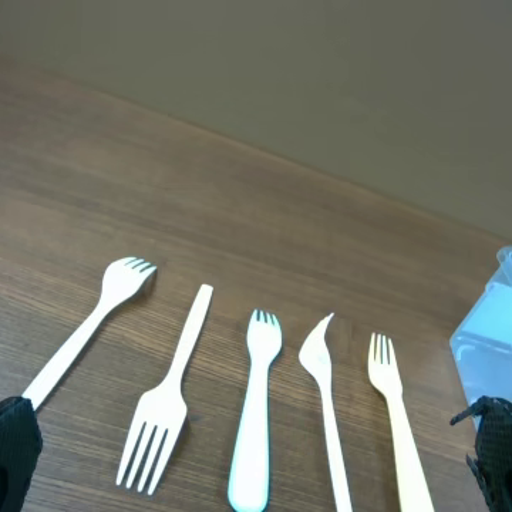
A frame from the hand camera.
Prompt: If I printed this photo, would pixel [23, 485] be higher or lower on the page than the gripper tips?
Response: Pixel [23, 485] is lower in the photo.

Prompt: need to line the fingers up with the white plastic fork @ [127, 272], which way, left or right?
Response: Easy: left.

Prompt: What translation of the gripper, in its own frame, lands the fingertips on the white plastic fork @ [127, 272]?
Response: Go 3.8 inches left, 3.3 inches down and 8.8 inches forward.

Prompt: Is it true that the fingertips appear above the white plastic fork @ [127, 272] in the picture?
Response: No.

